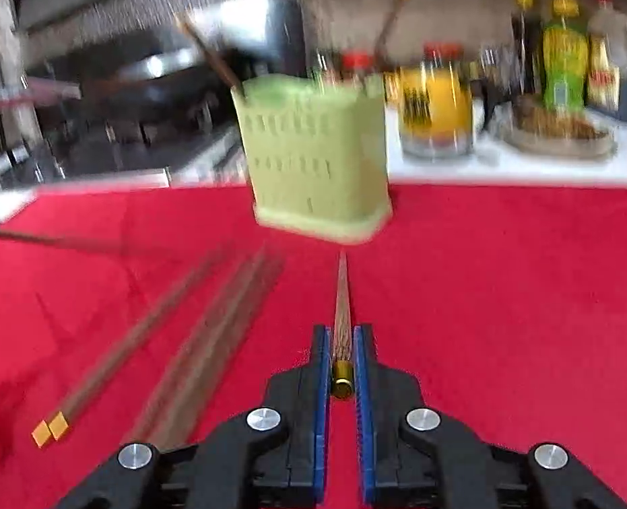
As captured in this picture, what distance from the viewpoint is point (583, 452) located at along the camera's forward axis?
0.174 metres

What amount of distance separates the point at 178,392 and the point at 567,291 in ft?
0.968

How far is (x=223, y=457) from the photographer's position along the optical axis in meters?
0.071

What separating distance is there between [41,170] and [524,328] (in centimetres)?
93.2

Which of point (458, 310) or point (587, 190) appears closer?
point (458, 310)

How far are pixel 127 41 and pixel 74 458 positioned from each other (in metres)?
1.016

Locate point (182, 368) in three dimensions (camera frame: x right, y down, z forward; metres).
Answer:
(-0.092, 0.080, 0.275)

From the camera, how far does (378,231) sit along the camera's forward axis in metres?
0.395

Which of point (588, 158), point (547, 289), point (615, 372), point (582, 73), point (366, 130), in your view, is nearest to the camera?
point (615, 372)

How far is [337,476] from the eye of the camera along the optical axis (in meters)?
0.197

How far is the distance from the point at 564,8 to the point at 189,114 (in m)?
0.773

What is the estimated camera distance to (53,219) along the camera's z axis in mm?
534

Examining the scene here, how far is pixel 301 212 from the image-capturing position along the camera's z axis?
0.414 metres

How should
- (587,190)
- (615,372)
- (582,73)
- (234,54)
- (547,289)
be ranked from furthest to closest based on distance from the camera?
(234,54) > (582,73) > (587,190) > (547,289) > (615,372)

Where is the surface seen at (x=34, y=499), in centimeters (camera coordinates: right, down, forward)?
(-17.8, 15.5, 18.2)

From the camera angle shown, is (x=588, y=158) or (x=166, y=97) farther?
(x=166, y=97)

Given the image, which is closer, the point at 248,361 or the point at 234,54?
the point at 248,361

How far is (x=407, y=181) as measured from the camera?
1.580ft

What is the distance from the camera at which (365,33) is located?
30.86 inches

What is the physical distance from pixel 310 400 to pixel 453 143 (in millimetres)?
487

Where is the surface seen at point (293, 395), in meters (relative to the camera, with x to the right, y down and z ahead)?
(-0.005, 0.033, 0.092)

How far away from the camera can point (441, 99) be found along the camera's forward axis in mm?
471

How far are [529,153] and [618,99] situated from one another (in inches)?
13.07
